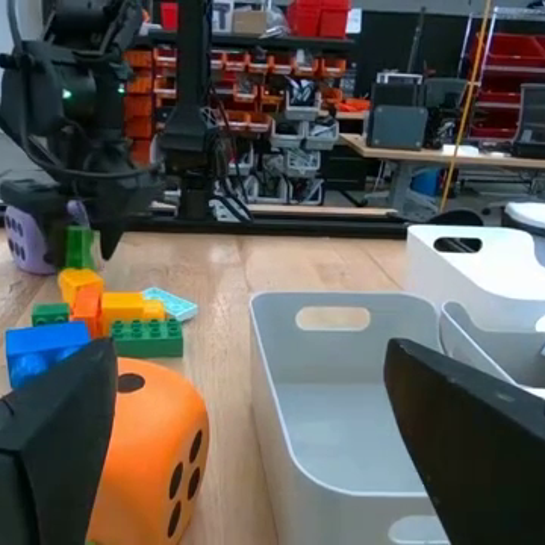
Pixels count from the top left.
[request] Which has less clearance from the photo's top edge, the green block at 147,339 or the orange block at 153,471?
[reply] the green block
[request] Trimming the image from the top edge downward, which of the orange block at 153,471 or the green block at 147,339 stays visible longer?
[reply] the orange block
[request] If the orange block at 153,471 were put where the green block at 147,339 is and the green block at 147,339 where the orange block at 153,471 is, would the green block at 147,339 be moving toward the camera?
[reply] yes
